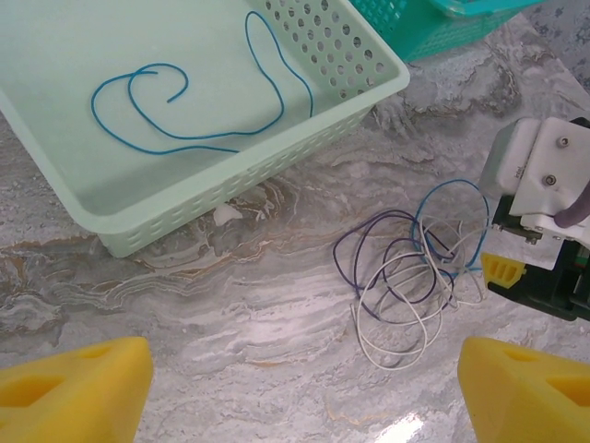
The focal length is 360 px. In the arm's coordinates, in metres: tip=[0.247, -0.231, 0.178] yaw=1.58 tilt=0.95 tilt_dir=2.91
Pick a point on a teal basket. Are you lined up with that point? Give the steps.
Teal basket: pixel (418, 28)
Where the gripper would land if lowered straight down: (224, 384)
Offset right in the image ≈ 0.142 m
Offset up in the image ≈ 0.306 m
Image right, in the arm's axes = (cos(yaw), sin(yaw)) = (cos(1.58), sin(1.58)) = (-0.009, 1.000)
Image up, in the arm's axes = (-sin(yaw), cos(yaw)) = (-1.000, -0.009)
Move = offset right × image right + offset up × image up = 0.142 × (-0.009, 1.000) + 0.306 × (-1.000, -0.009) = (-0.307, 0.139) m
Target = tip + move = (0.247, -0.231) + (-0.307, 0.139) = (-0.060, -0.092) m
Distance to move = √((-0.307)² + 0.139²) = 0.337 m
Lined up (within 0.02 m)? 0.337 ≥ 0.02, so no
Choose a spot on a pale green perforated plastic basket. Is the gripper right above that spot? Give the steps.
Pale green perforated plastic basket: pixel (62, 46)
Where the gripper would land if lowered straight down: (224, 384)
Offset right in the image ≈ -0.154 m
Offset up in the image ≈ 0.240 m
Image right, in the arm's axes = (cos(yaw), sin(yaw)) = (cos(1.58), sin(1.58)) = (-0.009, 1.000)
Image up, in the arm's axes = (-sin(yaw), cos(yaw)) = (-1.000, -0.009)
Move = offset right × image right + offset up × image up = -0.154 × (-0.009, 1.000) + 0.240 × (-1.000, -0.009) = (-0.239, -0.156) m
Target = tip + move = (0.247, -0.231) + (-0.239, -0.156) = (0.008, -0.387) m
Distance to move = √((-0.239)² + (-0.156)²) = 0.285 m
Lined up (within 0.02 m)? 0.285 ≥ 0.02, so no
